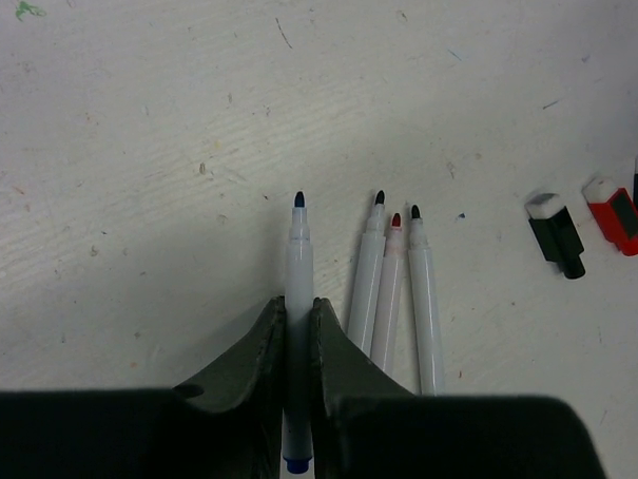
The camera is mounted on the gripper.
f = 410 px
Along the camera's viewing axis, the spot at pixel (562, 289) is 191 mm out.
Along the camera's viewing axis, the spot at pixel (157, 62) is 139 mm out.
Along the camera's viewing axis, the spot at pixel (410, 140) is 166 mm out.
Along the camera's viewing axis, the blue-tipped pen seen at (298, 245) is 133 mm out.
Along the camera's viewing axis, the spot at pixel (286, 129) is 152 mm out.
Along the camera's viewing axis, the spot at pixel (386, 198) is 164 mm out.
